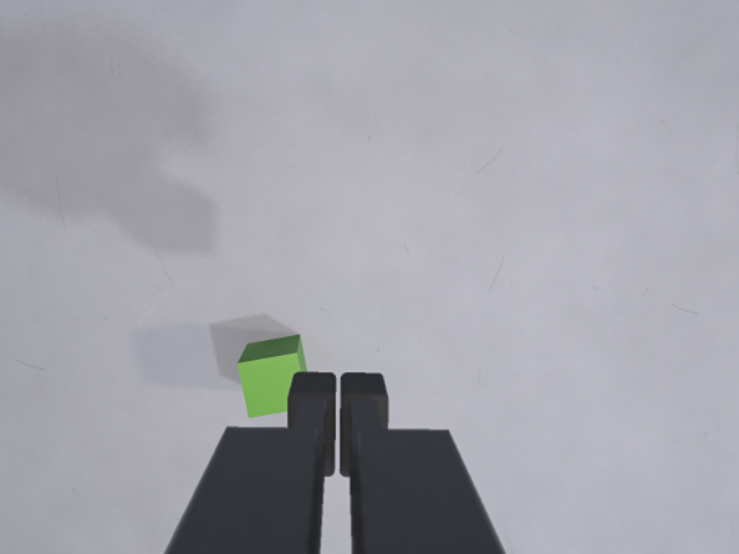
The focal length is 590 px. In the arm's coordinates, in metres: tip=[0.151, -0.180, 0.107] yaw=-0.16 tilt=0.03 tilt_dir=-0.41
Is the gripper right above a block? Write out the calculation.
Block: at (270, 374)
Spot straight below the gripper: (332, 317)
Error right in the picture ≈ -0.025 m
Error up in the picture ≈ -0.017 m
Picture right, in the arm's axes = (cos(yaw), sin(yaw)) = (cos(-0.16), sin(-0.16)) = (0.987, -0.159)
Picture up, in the arm's axes = (-sin(yaw), cos(yaw)) = (0.159, 0.987)
Move = error right × picture right + error up × picture up = -0.025 × (0.987, -0.159) + (-0.017) × (0.159, 0.987) = (-0.027, -0.013) m
Goal = tip + move = (0.151, -0.180) + (-0.027, -0.013) = (0.124, -0.193) m
Length of the move = √((-0.027)² + (-0.013)²) = 0.030 m
Lined up (within 0.02 m)? 0.030 ≥ 0.02, so no
